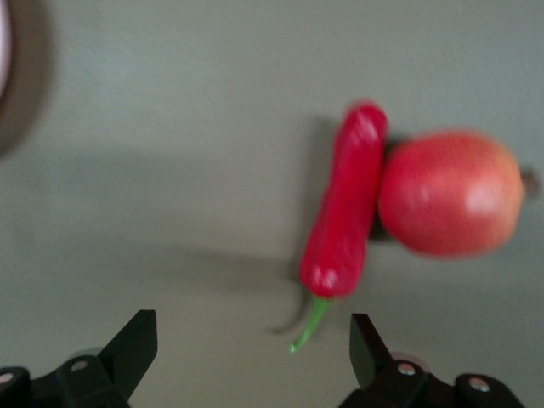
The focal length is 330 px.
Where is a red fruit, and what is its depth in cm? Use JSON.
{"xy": [450, 197], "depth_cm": 17.0}
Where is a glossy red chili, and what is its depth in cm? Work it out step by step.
Location: (333, 258)
Endpoints: (314, 221), (367, 236)
Apparent size = √((367 − 314)² + (236 − 221)²) = 55 px
True size ≈ 3.6 cm
Distance = focal length × true size / apparent size = 330 × 3.6 / 55 = 21.6 cm
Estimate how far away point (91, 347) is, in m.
0.278
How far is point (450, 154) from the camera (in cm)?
17.4
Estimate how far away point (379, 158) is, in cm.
19.2
